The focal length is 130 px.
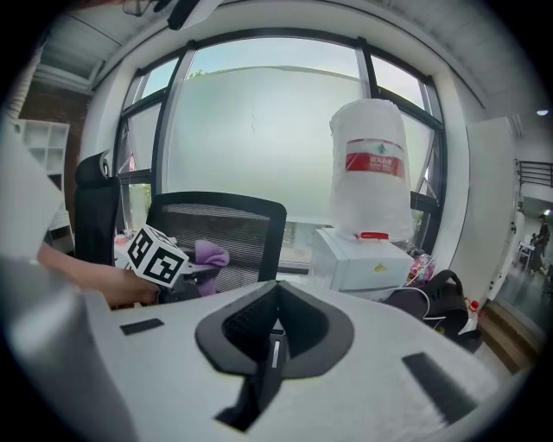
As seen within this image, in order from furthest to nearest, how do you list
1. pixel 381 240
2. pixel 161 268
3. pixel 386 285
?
1. pixel 381 240
2. pixel 386 285
3. pixel 161 268

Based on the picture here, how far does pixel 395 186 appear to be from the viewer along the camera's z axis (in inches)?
12.07

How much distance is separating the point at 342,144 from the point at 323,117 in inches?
24.97

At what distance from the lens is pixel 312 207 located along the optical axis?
941 millimetres

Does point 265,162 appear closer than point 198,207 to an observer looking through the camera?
No

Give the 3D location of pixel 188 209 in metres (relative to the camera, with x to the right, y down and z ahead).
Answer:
(-0.286, -0.024, 0.370)

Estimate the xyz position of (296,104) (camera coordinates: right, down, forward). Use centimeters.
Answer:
(13.6, -82.7, 78.3)

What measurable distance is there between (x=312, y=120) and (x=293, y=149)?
272mm

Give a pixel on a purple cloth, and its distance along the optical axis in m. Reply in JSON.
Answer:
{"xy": [210, 255], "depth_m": 0.289}

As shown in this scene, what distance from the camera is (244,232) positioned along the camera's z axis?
0.337 meters

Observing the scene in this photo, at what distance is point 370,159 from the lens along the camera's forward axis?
0.320 m

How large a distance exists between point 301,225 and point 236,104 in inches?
45.13

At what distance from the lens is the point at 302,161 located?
0.873 m

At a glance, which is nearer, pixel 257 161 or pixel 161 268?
pixel 161 268

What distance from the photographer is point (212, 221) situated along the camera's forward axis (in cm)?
35.8

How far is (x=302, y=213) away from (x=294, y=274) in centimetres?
58.3

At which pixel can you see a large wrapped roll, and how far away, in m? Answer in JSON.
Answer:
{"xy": [368, 198], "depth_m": 0.351}

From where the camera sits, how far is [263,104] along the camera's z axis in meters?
0.791

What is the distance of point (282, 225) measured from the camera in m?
0.309
